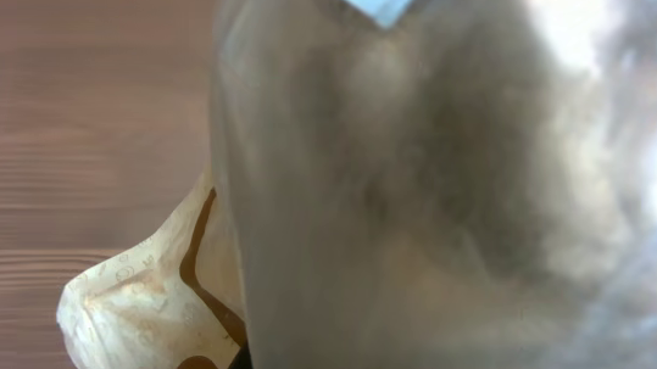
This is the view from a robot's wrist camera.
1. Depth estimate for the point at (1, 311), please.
37.1 cm
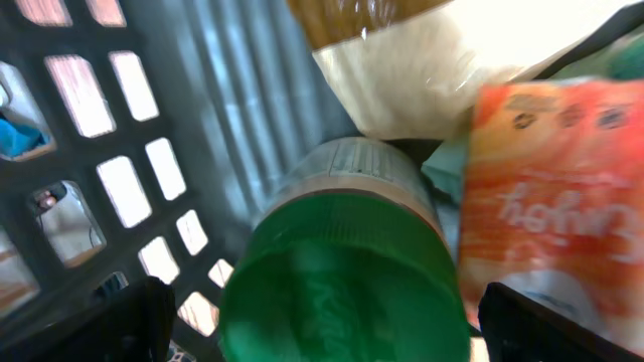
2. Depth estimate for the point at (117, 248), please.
11.5 cm
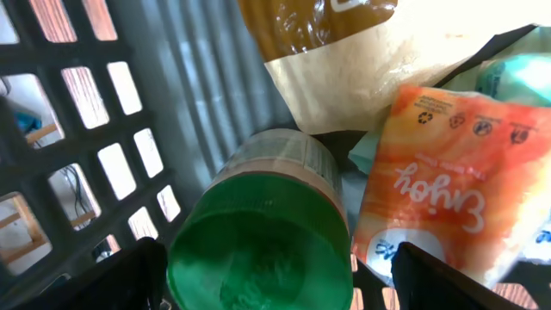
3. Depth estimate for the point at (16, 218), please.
9.2 cm
